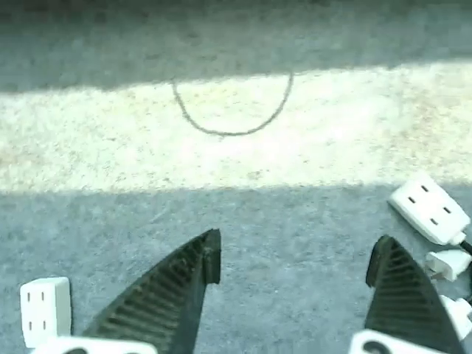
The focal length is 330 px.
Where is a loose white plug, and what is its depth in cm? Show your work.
Position in the image: (448, 262)
Edge pixels: (449, 250), (449, 280)
Size in pixels = 280 - 250 = 30 px
Physical size ~ 2.1 cm
Depth = focal length * physical size / size in pixels = 330 * 2.1 / 30 = 23.1 cm
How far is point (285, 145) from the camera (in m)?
0.253
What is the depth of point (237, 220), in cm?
25.8
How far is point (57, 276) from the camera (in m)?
0.267
